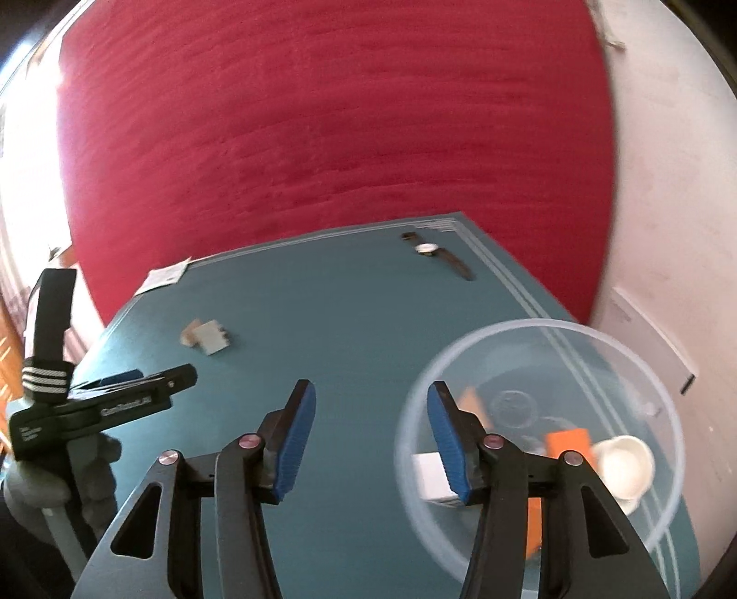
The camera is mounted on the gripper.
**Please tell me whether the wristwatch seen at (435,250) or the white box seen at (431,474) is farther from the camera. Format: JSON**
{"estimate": "wristwatch"}

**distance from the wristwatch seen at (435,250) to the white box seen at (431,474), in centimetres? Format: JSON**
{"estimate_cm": 33.8}

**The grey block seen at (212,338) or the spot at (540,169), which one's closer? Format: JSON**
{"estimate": "grey block seen at (212,338)"}

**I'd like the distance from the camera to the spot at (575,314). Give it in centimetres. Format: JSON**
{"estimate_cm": 73.5}

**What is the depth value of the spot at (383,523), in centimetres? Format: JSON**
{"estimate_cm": 14.4}

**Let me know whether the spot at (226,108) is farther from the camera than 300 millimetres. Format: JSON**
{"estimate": true}

